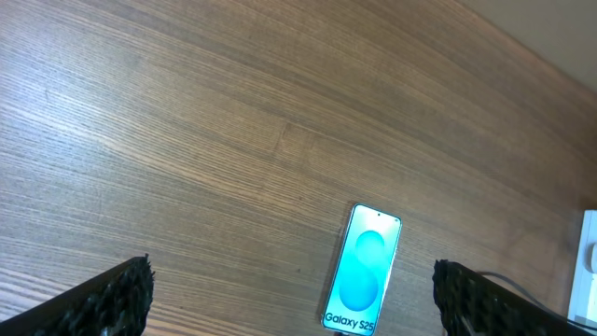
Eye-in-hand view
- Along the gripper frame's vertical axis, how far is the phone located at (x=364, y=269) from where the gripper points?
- 19.3 cm down
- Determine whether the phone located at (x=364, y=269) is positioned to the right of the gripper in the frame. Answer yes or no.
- Yes
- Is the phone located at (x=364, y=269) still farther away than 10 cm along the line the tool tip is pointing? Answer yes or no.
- Yes
